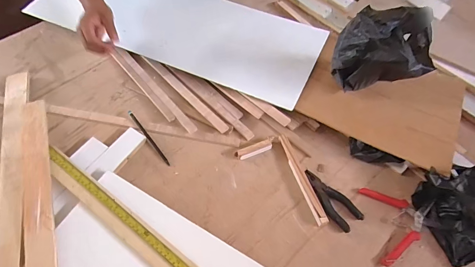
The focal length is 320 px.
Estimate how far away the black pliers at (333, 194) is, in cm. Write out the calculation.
Opposite edges: (306, 169), (356, 219)
Physical span parallel to the image plane ~ 15.1 cm
Apparent span = sqrt((356 - 306)**2 + (219 - 169)**2) = 71 px
Distance = focal length * physical span / apparent span = 320 * 15.1 / 71 = 68.1 cm
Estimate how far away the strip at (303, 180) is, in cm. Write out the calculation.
Opposite edges: (280, 135), (324, 223)
Physical span parallel to the image plane ~ 21.6 cm
Apparent span = sqrt((324 - 280)**2 + (223 - 135)**2) = 98 px
Distance = focal length * physical span / apparent span = 320 * 21.6 / 98 = 70.5 cm
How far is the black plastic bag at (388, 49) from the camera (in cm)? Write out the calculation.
Opposite edges: (331, 68), (436, 68)
Physical span parallel to the image plane ~ 23.8 cm
Apparent span = 436 - 331 = 105 px
Distance = focal length * physical span / apparent span = 320 * 23.8 / 105 = 72.5 cm
